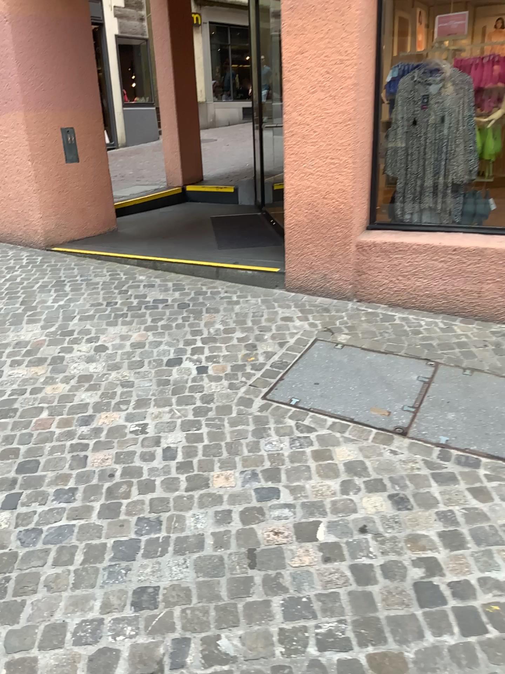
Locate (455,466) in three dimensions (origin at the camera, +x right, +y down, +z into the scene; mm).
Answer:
(823, 551, 2262)

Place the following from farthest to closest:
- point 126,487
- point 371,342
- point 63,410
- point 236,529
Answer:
point 371,342
point 63,410
point 126,487
point 236,529

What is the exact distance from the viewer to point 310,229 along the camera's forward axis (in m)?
3.76

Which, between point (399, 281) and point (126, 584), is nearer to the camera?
point (126, 584)

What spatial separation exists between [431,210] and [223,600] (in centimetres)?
304

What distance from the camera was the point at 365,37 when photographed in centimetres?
337

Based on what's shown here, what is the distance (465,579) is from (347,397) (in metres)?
1.10

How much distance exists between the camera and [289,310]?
12.1 ft

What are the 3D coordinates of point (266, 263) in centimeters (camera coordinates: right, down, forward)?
(11, -51, 434)

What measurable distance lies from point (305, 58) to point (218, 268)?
1.63 meters

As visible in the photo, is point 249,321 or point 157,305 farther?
point 157,305

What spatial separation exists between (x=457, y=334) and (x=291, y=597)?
2093 mm

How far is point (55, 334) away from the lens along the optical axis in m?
3.49

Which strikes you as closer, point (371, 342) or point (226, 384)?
point (226, 384)

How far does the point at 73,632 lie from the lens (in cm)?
165

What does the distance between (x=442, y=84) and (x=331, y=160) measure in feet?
2.90

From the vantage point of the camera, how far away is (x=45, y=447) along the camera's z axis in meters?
2.45

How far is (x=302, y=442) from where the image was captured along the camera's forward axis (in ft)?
8.03

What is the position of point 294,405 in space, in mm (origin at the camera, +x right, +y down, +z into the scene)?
(208, 366, 2699)

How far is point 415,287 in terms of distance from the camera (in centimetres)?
361

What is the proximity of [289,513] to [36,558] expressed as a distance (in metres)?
0.89

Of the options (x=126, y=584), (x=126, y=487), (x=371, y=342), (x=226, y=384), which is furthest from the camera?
(x=371, y=342)

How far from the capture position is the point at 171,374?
302cm
